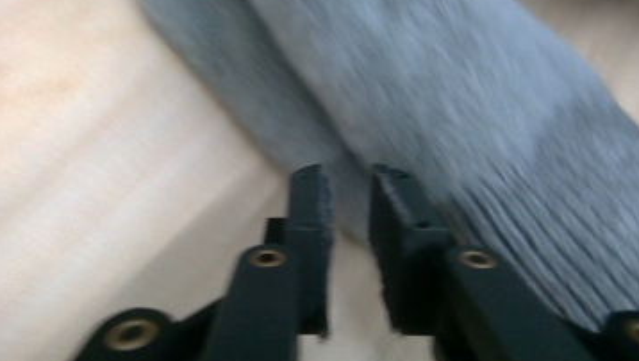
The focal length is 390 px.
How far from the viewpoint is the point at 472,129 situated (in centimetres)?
12.7

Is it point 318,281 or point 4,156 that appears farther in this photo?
point 4,156

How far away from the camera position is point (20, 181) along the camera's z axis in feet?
0.43

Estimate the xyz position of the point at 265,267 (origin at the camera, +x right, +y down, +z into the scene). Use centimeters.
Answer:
(-1.0, 1.5, 6.9)

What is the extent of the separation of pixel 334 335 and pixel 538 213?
0.08m

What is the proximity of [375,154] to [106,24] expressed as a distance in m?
0.12

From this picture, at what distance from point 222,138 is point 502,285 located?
11.8 centimetres

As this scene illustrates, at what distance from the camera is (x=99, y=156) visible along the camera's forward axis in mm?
140

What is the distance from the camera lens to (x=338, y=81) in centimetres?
12.4

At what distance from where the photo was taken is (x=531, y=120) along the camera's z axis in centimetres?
12.9

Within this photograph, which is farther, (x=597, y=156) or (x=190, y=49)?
(x=190, y=49)

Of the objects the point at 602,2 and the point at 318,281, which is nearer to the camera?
the point at 318,281

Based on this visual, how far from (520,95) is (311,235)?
0.309 feet

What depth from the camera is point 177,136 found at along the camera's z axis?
15.0 cm

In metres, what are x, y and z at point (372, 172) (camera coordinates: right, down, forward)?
(0.016, -0.002, 0.119)

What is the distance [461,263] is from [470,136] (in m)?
0.06

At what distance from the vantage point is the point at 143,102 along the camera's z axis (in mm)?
150

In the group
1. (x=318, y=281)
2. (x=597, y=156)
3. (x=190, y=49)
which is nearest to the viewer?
(x=318, y=281)

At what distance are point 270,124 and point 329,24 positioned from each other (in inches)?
1.82

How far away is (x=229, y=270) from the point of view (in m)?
0.14

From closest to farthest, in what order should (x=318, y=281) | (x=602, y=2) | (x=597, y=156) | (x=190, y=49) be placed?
1. (x=318, y=281)
2. (x=597, y=156)
3. (x=190, y=49)
4. (x=602, y=2)

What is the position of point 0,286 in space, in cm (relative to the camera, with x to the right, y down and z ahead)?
(-10.1, 3.4, 12.1)

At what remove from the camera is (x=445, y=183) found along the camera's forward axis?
0.12 metres
